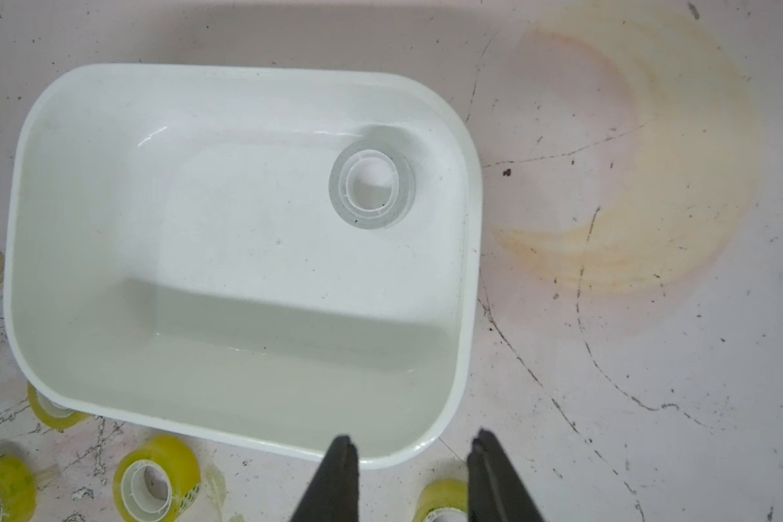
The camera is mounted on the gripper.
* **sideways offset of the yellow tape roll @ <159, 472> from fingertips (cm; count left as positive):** +16.5
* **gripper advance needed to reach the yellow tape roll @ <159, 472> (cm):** 12.2
